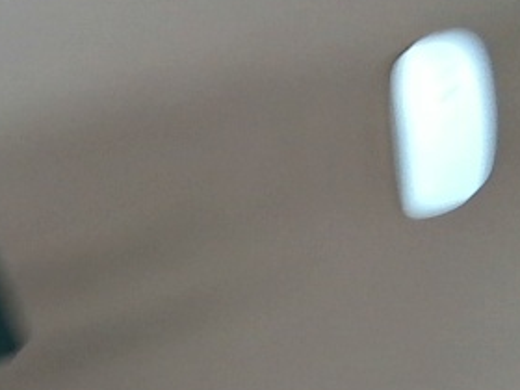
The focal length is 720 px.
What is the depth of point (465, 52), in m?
0.455
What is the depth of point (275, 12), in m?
0.424
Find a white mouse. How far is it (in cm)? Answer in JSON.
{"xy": [444, 97], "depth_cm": 46.3}
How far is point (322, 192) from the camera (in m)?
0.470
